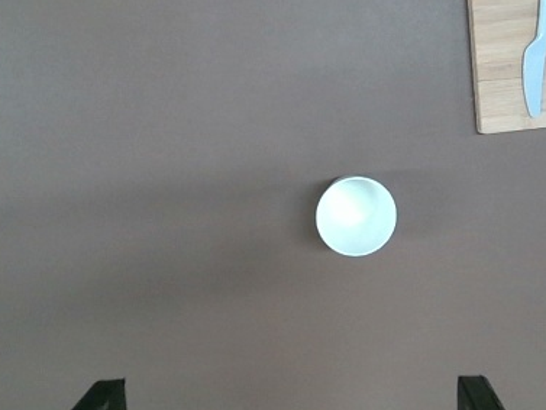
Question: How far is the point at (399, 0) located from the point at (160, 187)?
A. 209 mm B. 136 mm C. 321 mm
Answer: C

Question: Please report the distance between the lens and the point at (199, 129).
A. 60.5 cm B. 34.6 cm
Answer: A

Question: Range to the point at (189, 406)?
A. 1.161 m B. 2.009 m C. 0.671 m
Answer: C

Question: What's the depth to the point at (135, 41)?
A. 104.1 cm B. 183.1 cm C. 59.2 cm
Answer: C

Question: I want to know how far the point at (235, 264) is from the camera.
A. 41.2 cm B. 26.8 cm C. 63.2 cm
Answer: C

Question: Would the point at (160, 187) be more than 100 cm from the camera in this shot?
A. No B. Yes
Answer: A

